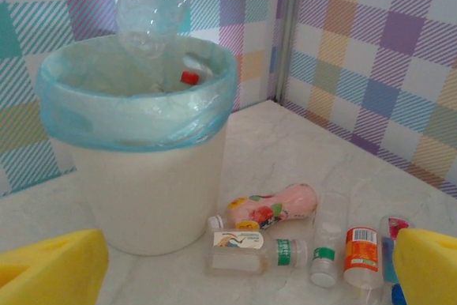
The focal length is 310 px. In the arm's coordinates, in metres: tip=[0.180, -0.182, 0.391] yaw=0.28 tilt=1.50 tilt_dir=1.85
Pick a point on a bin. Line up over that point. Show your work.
Bin: pixel (134, 175)
Where the gripper would land: below the image
Error right in the image ≈ -0.131 m
Error up in the image ≈ 0.247 m
Image right, in the arm's axes = (cos(yaw), sin(yaw)) = (cos(0.28), sin(0.28)) = (0.961, 0.276)
Image up, in the arm's axes = (-sin(yaw), cos(yaw)) = (-0.276, 0.961)
Move = error right × image right + error up × image up = -0.131 × (0.961, 0.276) + 0.247 × (-0.276, 0.961) = (-0.194, 0.201) m
Goal = tip + move = (0.180, -0.182) + (-0.194, 0.201) = (-0.014, 0.019) m
Distance to move = √((-0.194)² + 0.201²) = 0.279 m
Lined up before moving (within 0.02 m)? 0.279 ≥ 0.02, so no
